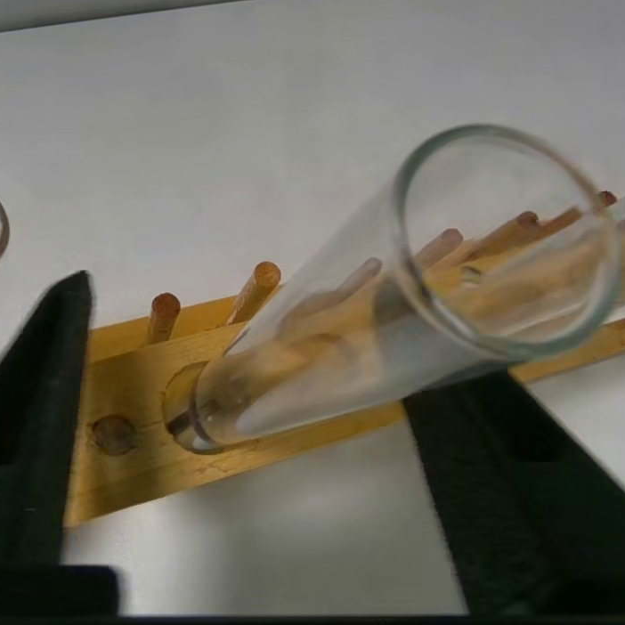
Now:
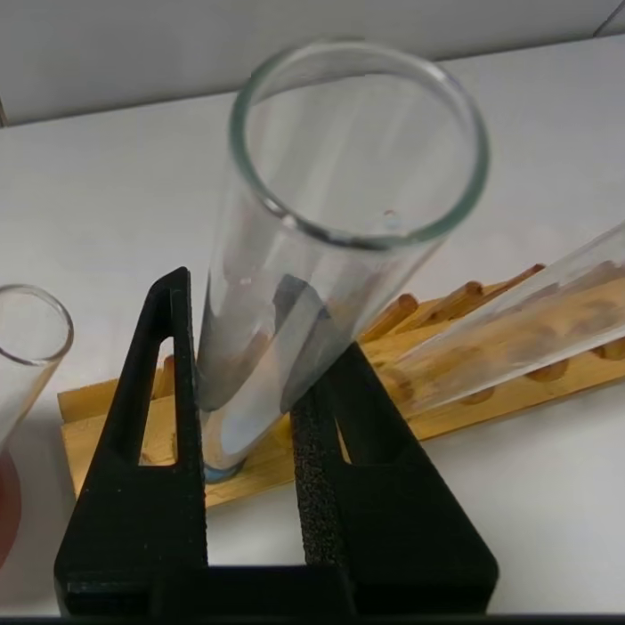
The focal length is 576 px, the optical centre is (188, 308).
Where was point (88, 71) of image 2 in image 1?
out of view
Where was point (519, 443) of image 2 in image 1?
[559, 405]
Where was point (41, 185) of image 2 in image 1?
[9, 103]
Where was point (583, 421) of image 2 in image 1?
out of view
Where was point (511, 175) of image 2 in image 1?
[551, 103]
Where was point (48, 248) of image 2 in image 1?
[17, 177]
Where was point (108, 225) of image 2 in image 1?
[88, 151]
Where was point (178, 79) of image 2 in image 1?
out of view
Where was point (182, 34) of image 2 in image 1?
out of view
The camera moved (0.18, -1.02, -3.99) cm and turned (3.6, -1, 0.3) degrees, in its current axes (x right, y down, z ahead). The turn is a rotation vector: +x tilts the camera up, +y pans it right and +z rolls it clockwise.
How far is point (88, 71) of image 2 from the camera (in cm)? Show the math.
Same point in image 1: out of view, so can't triangulate
Depth by eye ≈ 30.1 cm
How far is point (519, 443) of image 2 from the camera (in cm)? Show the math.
Same point in image 1: (559, 405)
Lens distortion: small
Without the rotation = (559, 405) rotated by (-3.6, 1, -0.3) degrees = (579, 442)
Parallax in x = 579 − 519 = 60 px
Pixels from centre = 579 − 188 = 391 px
Depth = (focal length × move right − pixels from centre × move ahead) ÷ parallax = (576 × 0.18 − 391 × (-3.99)) ÷ 60 = (103.68 − (-1560.09)) ÷ 60 = 1663.77 ÷ 60 = 27.7 cm
